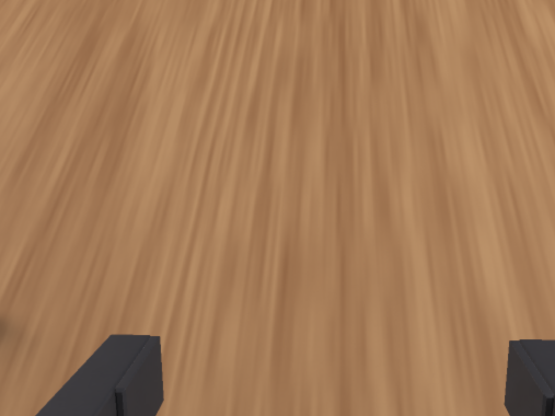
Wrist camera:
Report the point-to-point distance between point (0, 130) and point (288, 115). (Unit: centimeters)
13.6
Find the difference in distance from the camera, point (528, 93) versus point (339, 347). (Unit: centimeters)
6.2
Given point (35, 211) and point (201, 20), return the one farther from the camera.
point (201, 20)
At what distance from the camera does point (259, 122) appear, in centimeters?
26.5
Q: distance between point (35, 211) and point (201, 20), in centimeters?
14.2
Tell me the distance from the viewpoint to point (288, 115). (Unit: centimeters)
26.5
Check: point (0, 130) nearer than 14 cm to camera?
no
